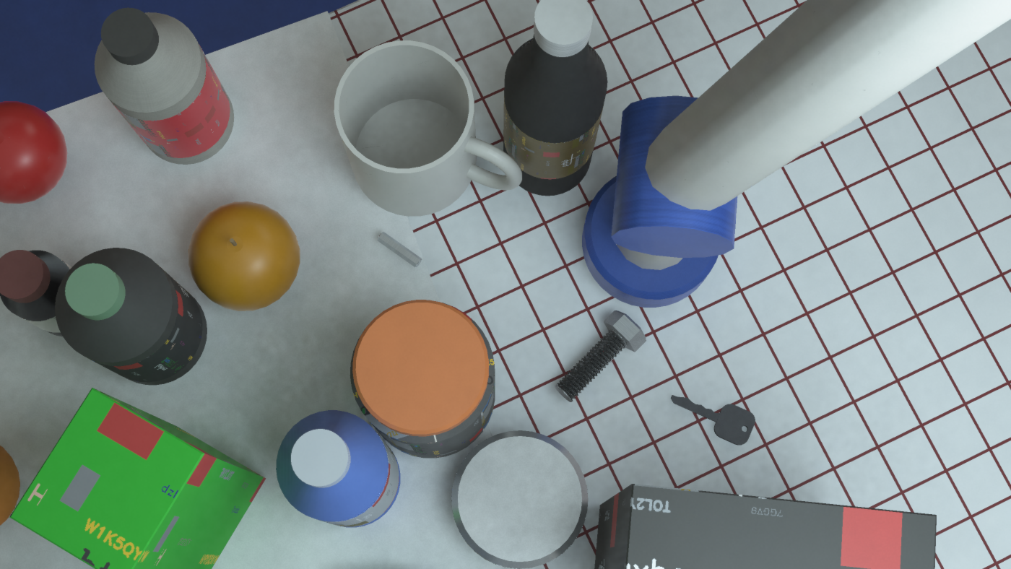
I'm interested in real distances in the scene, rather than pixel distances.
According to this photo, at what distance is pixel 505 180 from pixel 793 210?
0.20 meters

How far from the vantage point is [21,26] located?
1.86m

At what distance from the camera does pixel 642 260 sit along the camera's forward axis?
2.791ft

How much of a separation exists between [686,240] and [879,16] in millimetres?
269

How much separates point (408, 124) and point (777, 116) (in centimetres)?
38.3

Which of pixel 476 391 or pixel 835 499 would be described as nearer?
pixel 476 391

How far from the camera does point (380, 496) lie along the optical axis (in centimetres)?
77.5

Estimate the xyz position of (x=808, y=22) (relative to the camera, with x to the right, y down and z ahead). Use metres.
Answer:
(0.120, -0.104, 0.537)

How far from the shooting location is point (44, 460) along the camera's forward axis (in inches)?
34.43

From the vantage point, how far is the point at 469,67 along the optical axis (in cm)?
93.3

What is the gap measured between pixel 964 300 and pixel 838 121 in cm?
37.7

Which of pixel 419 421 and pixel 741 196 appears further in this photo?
pixel 741 196

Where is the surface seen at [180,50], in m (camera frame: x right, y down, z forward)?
(-0.194, -0.139, 0.806)

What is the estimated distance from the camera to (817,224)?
91.1cm

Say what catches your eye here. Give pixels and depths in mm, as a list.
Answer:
- bottle [554, 99]: 756 mm
- jar [424, 378]: 758 mm

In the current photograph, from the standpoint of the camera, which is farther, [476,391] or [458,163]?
[458,163]

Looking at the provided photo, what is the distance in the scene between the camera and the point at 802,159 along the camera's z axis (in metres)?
0.92

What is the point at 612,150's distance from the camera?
921mm
